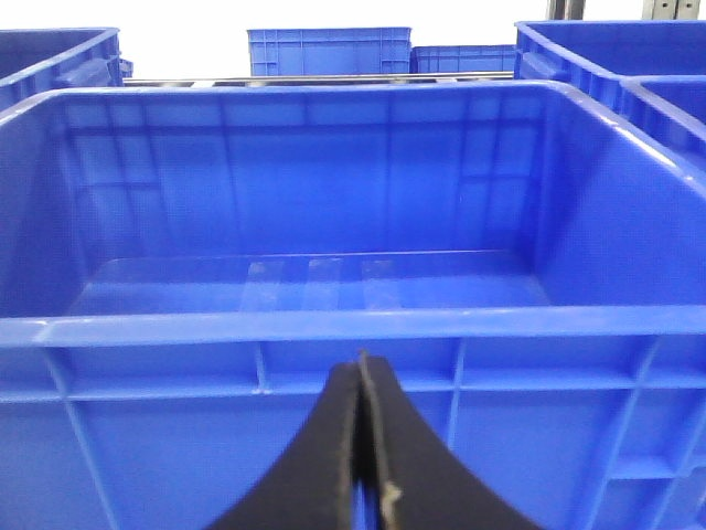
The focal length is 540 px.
What's nearer the camera in this picture, the spot at x=217, y=239 or the empty blue box at x=331, y=330?

The empty blue box at x=331, y=330

Say whether the spot at x=370, y=293 is located less than 0.23 meters from the camera that shot this. (Y/N)

N

Camera-to-spot at x=20, y=82 range?

Around 0.492 meters

the spot at x=678, y=509 further from lens than the spot at x=152, y=219
(Y/N)

N

